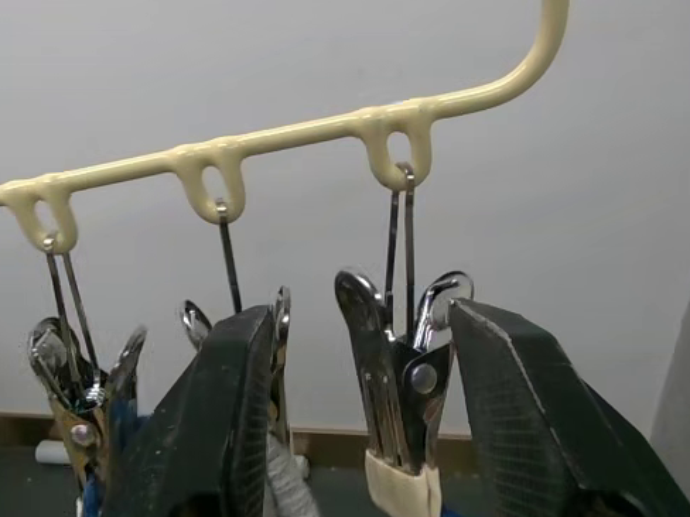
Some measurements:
[INFO] the surface at 540,376 observed depth: 0.075 m.
[INFO] the surface at 577,479 depth value: 0.062 m.
[INFO] straight-line distance the surface at 540,376 to the surface at 208,432: 0.044 m.
[INFO] the surface at 569,482 camera depth: 0.063 m.
[INFO] distance between the surface at 232,469 and the surface at 151,425: 0.013 m.
[INFO] estimated depth of the surface at 151,425: 0.069 m.
[INFO] depth at the surface at 232,469: 0.063 m.
